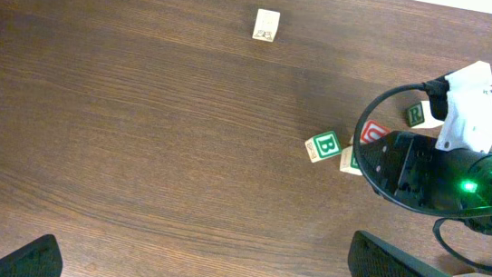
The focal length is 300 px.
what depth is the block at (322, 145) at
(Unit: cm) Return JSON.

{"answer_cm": 36.9}

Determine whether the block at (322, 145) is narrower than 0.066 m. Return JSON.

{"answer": true}

